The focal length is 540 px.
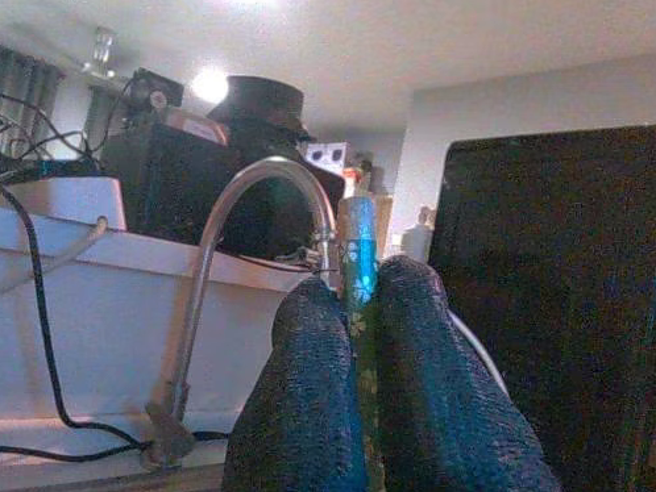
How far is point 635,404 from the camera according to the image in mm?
482

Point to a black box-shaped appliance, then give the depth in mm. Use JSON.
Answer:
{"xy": [578, 332], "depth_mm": 517}

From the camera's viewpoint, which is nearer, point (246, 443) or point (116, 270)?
point (246, 443)

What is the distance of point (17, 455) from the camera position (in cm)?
45.0

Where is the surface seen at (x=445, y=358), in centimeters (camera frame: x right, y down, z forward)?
(1.5, 1.5, 6.9)

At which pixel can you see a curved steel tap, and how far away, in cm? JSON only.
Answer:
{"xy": [206, 255], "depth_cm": 51.5}

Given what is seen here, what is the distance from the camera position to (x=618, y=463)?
484mm

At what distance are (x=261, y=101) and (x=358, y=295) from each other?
2.210 feet

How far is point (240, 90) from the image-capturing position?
2.391 feet

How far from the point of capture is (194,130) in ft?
2.14

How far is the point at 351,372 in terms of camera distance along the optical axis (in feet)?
0.23

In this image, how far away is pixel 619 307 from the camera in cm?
49.8

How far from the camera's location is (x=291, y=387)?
6.6 centimetres

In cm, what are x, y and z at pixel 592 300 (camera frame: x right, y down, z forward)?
(25.4, 5.4, 51.3)

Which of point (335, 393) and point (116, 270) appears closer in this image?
point (335, 393)

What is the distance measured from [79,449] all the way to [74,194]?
24.4 cm

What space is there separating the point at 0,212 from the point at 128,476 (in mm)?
261

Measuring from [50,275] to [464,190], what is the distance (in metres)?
0.45

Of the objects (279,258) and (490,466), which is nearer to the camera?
(490,466)
